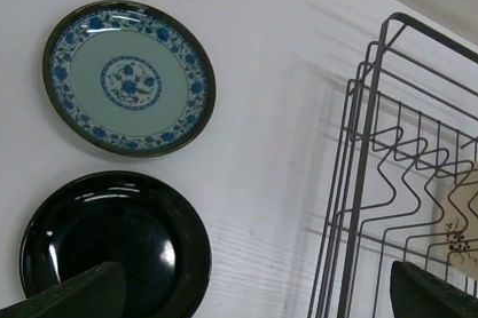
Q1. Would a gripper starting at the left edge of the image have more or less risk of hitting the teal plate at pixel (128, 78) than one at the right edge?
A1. more

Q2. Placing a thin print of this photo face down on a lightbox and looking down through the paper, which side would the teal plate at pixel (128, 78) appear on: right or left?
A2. right

